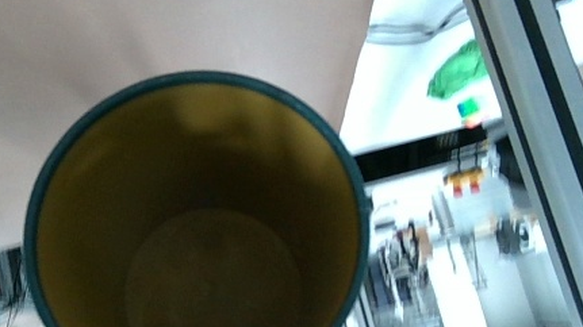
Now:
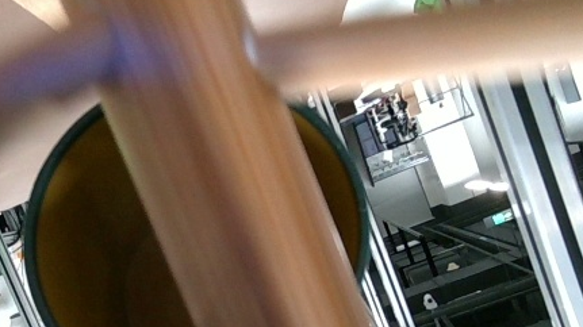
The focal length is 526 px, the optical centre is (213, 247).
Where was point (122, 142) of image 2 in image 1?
moved
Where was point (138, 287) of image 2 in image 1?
moved
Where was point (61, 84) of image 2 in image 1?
moved
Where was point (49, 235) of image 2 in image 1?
moved
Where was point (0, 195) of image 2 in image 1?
out of view
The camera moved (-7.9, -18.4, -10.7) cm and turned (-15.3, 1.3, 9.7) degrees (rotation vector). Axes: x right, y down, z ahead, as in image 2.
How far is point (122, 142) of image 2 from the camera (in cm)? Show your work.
Same point in image 1: it moved, so can't triangulate
Depth ~ 9.0 cm
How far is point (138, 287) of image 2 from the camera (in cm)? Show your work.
Same point in image 1: it moved, so can't triangulate
Depth ~ 17.1 cm
